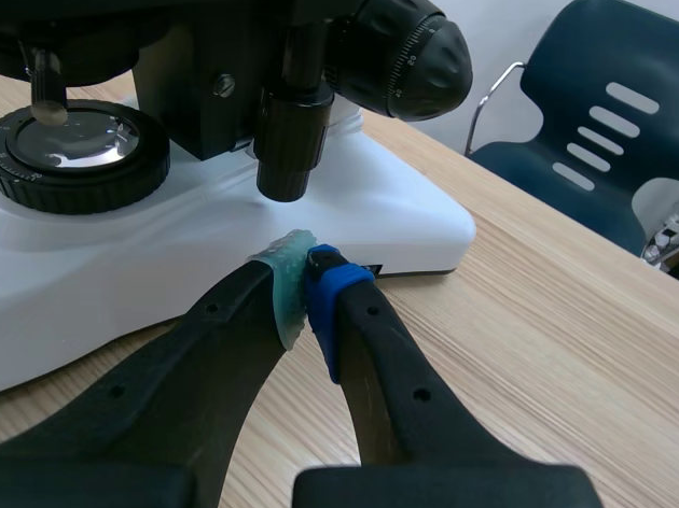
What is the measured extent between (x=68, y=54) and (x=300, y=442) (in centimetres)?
16.8

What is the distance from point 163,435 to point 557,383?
24.0 cm

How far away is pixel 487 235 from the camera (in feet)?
1.066

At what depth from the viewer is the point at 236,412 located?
0.093m

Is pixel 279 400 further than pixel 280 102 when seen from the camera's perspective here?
Yes

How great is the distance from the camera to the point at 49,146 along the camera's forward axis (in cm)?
15.8

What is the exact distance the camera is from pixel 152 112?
7.68 inches

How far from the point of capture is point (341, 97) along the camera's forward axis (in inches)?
8.82

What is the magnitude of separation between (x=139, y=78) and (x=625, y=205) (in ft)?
3.583

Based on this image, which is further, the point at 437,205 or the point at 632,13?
the point at 632,13

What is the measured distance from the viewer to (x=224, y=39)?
158 mm

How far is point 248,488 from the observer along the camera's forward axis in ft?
0.566

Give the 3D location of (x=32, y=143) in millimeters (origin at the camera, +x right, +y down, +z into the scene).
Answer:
(-115, -42, 157)

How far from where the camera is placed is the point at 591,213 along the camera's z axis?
0.963 metres

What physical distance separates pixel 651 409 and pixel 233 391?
267 millimetres

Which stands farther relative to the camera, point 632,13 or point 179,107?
point 632,13

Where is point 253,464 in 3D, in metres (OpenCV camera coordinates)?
(-0.036, 0.090, 0.179)

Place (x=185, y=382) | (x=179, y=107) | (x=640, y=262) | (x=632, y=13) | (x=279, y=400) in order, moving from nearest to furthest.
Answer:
(x=185, y=382) < (x=179, y=107) < (x=279, y=400) < (x=640, y=262) < (x=632, y=13)

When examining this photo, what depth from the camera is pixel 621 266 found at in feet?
1.103

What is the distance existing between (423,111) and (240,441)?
0.550ft

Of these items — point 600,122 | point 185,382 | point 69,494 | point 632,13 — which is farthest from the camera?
point 600,122

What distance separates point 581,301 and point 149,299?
27.9cm

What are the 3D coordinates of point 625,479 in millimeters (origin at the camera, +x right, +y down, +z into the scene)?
(146, 115, 211)
